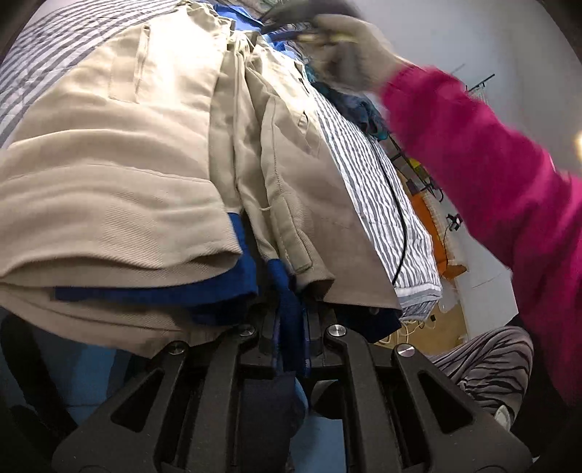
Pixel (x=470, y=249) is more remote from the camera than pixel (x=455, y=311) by 38.0cm.
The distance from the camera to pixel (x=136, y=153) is 8.7cm.
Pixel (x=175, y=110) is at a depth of 12.0cm.
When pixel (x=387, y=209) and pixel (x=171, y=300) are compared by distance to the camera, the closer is pixel (x=171, y=300).
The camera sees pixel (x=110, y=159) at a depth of 7.6cm.
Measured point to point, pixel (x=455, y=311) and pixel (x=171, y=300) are 304.3cm apart.
